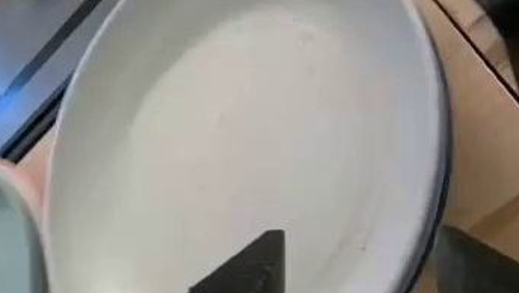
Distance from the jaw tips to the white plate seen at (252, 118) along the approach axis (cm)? 11.8 centimetres.
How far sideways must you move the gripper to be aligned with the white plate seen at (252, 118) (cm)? Left: 3.9 centimetres.
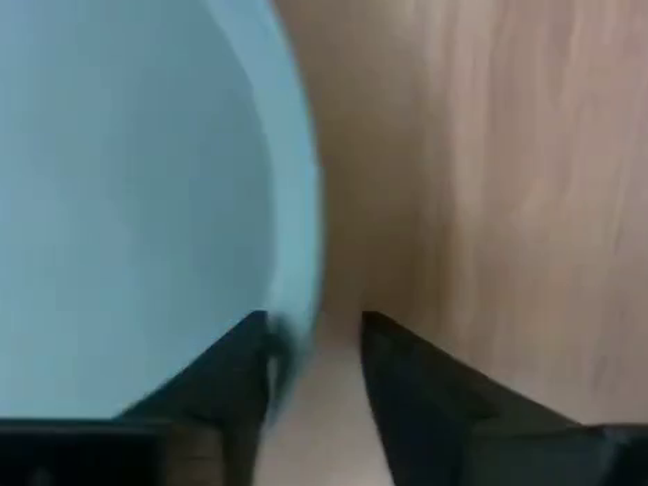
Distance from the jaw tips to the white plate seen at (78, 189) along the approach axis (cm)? 1.3 centimetres.
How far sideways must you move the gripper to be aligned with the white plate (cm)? Left: 6.0 centimetres.
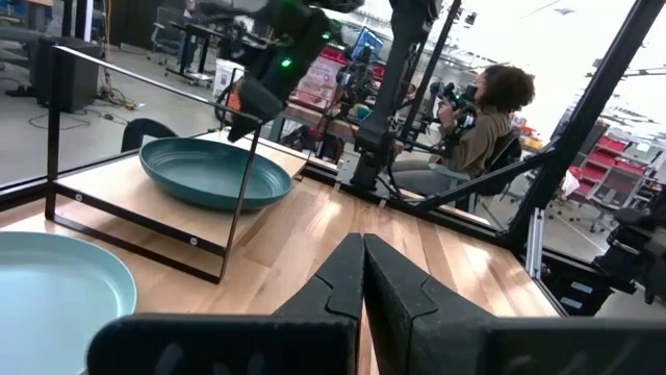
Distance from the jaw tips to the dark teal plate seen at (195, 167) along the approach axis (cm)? 37.3 centimetres.
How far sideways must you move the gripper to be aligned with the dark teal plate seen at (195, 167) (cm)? Left: 21.5 centimetres.
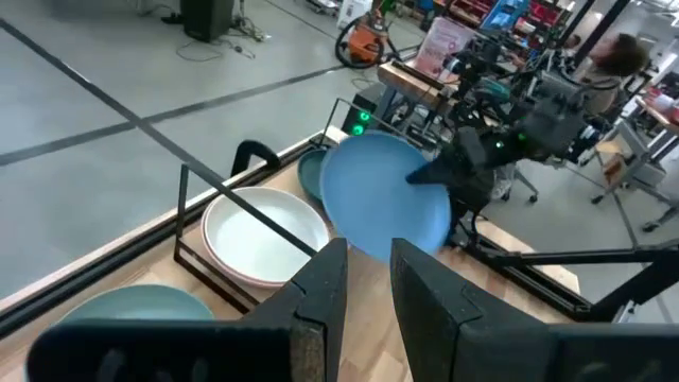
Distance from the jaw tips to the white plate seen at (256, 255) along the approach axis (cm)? 35.4 centimetres.
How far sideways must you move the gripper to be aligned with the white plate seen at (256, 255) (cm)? Left: 13.9 centimetres.
